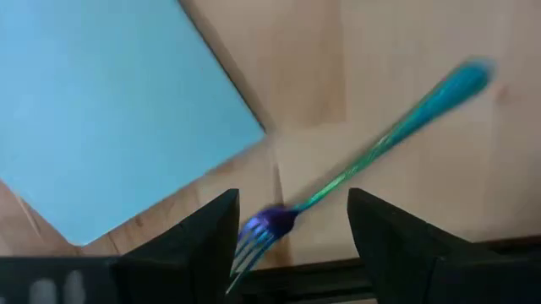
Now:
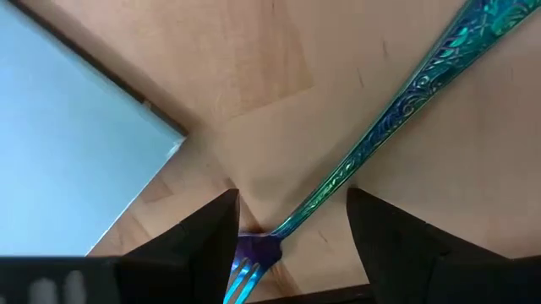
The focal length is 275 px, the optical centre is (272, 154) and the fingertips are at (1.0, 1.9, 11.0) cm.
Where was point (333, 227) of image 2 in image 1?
[334, 213]
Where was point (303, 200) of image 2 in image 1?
[317, 189]
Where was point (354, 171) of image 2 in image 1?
[356, 173]
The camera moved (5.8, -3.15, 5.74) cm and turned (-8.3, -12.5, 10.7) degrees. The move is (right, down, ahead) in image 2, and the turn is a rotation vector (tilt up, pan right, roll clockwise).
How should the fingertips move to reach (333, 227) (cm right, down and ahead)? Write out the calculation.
Same point in image 1: (334, 213)
Lens distortion: small
With the camera's turn undone = (334, 213) rotated by (8.3, 12.5, -10.7) degrees = (406, 156)
Parallax in x = 406 - 333 = 73 px
Pixels from centre = 406 - 272 = 134 px
Depth = (focal length × move right - pixels from centre × move ahead) / parallax = (275 × 5.8 - 134 × 5.74) / 73 = (1595 - 769.16) / 73 = 825.84 / 73 = 11.3 cm
Right of the camera = (x - centre x) × depth / focal length = (333 - 272) × 11.3 / 275 = 2.5 cm
Down from the camera = (y - centre y) × depth / focal length = (227 - 154) × 11.3 / 275 = 3.0 cm
Offset = (right, down, depth) - fingertips = (2.5, 3.0, 11.3) - (1.0, 1.9, 11.0) = (1.5, 1.1, 0.3) cm
If I closed now, would that point be between the fingertips? maybe
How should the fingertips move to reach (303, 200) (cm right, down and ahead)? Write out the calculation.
Same point in image 1: (317, 189)
Lens distortion: small
With the camera's turn undone = (317, 189) rotated by (8.3, 12.5, -10.7) degrees = (384, 135)
Parallax in x = 384 - 303 = 81 px
Pixels from centre = 384 - 272 = 112 px
Depth = (focal length × move right - pixels from centre × move ahead) / parallax = (275 × 5.8 - 112 × 5.74) / 81 = (1595 - 642.88) / 81 = 952.12 / 81 = 11.8 cm
Right of the camera = (x - centre x) × depth / focal length = (303 - 272) × 11.8 / 275 = 1.3 cm
Down from the camera = (y - centre y) × depth / focal length = (200 - 154) × 11.8 / 275 = 2.0 cm
Offset = (right, down, depth) - fingertips = (1.3, 2.0, 11.8) - (1.0, 1.9, 11.0) = (0.3, 0.1, 0.8) cm
If I closed now, would that point be between the fingertips? maybe
